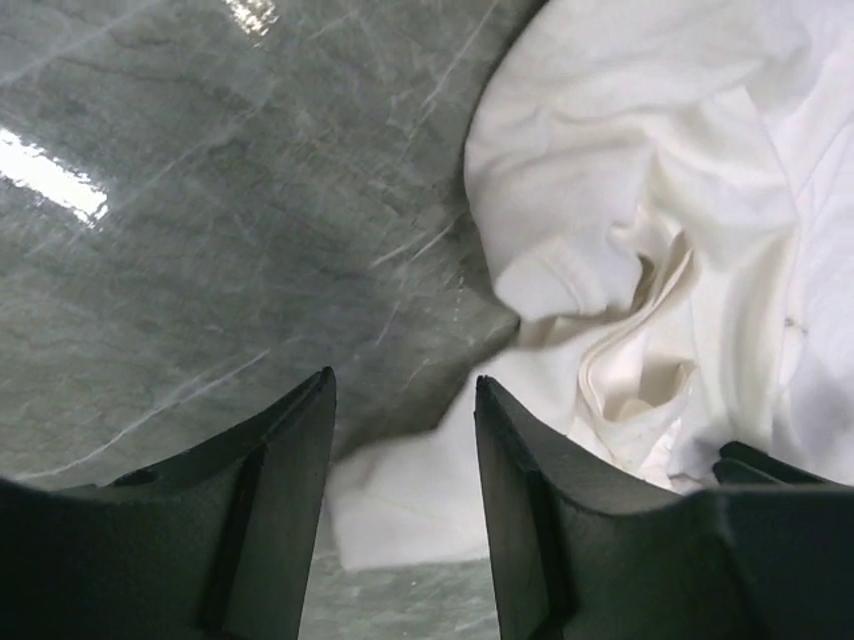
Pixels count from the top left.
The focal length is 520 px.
measured fingertip distance to the pale cloth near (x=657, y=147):
15 cm
